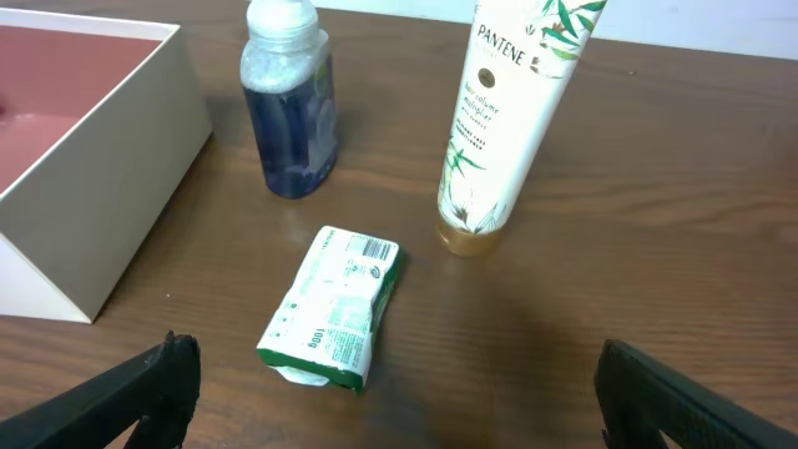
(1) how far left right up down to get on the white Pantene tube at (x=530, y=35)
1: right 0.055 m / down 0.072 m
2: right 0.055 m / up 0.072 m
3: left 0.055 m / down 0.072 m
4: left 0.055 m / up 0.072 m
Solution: 2
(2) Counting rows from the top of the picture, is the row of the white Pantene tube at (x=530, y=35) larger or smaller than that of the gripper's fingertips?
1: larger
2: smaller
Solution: 2
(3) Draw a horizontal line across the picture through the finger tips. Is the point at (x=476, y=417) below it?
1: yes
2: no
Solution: 1
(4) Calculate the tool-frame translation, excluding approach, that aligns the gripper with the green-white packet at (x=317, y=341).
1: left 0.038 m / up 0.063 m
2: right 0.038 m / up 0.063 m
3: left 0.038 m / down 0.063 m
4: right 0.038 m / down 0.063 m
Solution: 3
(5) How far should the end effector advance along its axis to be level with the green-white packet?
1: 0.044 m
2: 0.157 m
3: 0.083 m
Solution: 3
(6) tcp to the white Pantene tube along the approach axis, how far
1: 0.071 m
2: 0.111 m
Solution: 2
